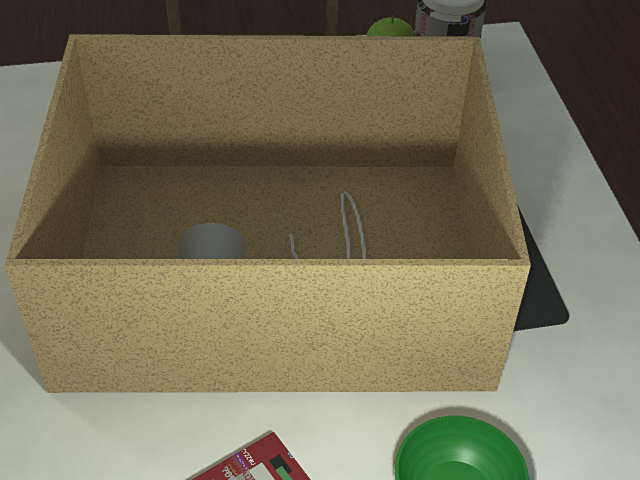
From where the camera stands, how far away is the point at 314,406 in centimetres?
84.1

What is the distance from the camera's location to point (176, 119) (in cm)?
99.6

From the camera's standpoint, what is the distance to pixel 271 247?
3.162ft

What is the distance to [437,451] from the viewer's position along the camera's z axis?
80.2 centimetres

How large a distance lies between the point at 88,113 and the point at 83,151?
4.7 centimetres

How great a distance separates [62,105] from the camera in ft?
2.857

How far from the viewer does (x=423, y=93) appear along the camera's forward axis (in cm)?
97.6

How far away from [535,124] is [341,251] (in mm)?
312

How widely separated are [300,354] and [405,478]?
0.439ft

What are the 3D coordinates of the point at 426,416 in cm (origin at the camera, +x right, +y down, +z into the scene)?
(9.4, 15.5, 83.6)

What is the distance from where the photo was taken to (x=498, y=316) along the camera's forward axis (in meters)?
0.774

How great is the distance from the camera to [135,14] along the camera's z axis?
241.3 centimetres

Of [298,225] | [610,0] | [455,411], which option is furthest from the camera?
[610,0]

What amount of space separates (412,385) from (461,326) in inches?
3.57

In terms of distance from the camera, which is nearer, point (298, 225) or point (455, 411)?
point (455, 411)

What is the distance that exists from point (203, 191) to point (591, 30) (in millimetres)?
1672

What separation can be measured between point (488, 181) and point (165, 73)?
1.116 feet

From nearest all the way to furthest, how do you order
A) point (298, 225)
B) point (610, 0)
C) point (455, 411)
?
point (455, 411), point (298, 225), point (610, 0)

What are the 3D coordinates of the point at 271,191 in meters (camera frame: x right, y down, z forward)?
(-0.052, -0.052, 1.019)

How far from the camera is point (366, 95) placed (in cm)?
97.7

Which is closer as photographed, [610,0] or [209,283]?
[209,283]

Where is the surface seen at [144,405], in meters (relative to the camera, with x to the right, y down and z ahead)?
(-0.155, 0.146, 0.839)
